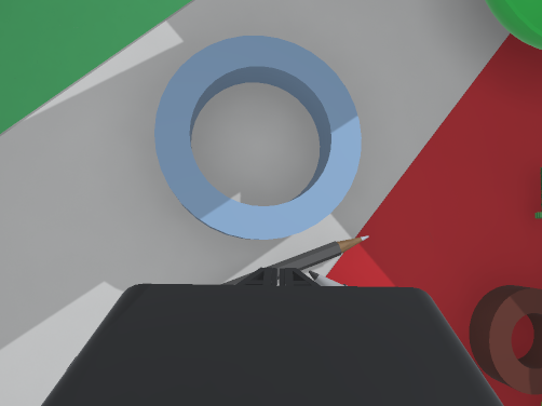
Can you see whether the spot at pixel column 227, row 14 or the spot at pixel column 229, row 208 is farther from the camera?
the spot at pixel column 227, row 14

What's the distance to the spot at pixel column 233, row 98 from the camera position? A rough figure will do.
10 inches

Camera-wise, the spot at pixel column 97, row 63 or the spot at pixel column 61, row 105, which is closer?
the spot at pixel column 61, row 105

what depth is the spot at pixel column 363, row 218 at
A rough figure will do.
10 inches

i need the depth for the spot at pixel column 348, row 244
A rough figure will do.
9 inches

